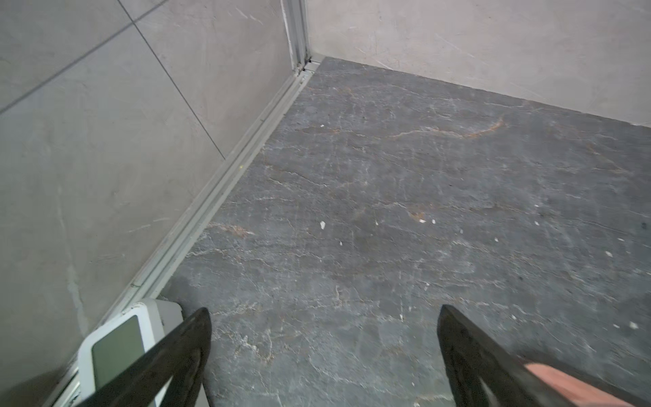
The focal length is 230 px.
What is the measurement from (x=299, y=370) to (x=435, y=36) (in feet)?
1.637

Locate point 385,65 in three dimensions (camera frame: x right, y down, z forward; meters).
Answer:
(0.122, -0.240, 0.461)

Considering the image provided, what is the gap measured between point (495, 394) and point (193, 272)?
0.313 m

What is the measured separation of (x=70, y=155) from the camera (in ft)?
0.758

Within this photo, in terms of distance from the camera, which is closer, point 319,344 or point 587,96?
point 319,344

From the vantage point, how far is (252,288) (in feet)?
0.897

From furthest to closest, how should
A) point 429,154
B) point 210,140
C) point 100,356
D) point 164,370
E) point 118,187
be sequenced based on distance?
1. point 210,140
2. point 429,154
3. point 118,187
4. point 100,356
5. point 164,370

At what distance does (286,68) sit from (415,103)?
0.961 ft

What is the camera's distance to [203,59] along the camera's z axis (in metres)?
0.326

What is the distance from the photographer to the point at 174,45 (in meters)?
0.285

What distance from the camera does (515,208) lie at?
29.5 centimetres

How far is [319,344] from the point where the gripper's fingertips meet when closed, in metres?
0.177

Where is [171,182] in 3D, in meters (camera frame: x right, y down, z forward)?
(-0.232, -0.015, 0.343)

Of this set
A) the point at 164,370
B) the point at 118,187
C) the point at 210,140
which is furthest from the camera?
the point at 210,140

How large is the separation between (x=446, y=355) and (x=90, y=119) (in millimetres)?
350

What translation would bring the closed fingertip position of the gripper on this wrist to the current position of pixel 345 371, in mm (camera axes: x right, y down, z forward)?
(21, 117, 135)

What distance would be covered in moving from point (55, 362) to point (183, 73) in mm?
374

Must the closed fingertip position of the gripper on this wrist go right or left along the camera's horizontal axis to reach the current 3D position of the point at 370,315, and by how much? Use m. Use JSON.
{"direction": "right", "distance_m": 0.050}

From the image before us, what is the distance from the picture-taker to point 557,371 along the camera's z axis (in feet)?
0.677

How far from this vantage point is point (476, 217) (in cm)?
29.3

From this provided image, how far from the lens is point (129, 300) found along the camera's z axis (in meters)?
0.326

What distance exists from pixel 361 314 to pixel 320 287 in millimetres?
54

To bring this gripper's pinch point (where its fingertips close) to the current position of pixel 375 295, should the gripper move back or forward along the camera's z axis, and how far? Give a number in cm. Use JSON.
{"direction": "forward", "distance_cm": 16.5}

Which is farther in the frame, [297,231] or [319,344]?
[297,231]

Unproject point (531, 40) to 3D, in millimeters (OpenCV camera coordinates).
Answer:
(310, -215, 343)

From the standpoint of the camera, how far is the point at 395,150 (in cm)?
35.3

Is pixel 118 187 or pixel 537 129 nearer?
pixel 118 187
